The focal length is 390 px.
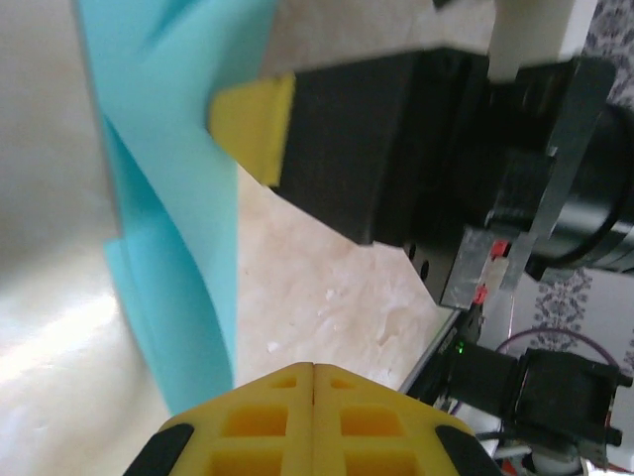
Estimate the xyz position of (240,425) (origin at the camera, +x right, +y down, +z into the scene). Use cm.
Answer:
(-1.3, 3.4, 7.1)

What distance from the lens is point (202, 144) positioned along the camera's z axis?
139 millimetres

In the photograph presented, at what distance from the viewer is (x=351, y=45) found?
194 mm

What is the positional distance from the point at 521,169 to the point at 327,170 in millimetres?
51

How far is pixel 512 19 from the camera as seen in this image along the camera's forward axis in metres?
0.119

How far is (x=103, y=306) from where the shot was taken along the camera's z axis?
122 millimetres

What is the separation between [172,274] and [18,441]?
2.52 inches

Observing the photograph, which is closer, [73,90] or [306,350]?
[73,90]

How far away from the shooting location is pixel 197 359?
0.156 m

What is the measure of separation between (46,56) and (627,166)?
166 mm

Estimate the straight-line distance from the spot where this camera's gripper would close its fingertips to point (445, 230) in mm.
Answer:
54

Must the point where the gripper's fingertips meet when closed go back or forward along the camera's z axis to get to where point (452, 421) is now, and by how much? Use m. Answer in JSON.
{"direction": "back", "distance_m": 0.029}

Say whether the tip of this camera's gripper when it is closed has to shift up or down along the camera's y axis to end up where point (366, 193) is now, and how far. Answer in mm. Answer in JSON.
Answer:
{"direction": "up", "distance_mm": 48}

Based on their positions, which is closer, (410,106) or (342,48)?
(410,106)

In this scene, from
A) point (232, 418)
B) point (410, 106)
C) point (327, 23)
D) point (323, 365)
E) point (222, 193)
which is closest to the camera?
point (232, 418)

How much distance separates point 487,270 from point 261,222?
0.096 m

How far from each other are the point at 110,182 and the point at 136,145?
14mm

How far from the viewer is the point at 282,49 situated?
160mm

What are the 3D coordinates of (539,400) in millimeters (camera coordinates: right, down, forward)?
(196, 135, 329)

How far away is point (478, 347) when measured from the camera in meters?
0.399

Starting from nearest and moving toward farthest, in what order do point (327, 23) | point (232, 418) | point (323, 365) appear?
point (232, 418), point (323, 365), point (327, 23)

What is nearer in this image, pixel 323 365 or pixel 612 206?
pixel 323 365

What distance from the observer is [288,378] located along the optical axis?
8.2 cm

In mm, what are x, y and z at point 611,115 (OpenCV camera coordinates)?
(93, -39, 119)

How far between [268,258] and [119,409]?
0.082 m

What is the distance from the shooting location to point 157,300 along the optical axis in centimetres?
13.7

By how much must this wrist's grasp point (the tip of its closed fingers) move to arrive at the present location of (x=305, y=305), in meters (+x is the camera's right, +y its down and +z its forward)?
(-0.003, 0.000, 0.112)
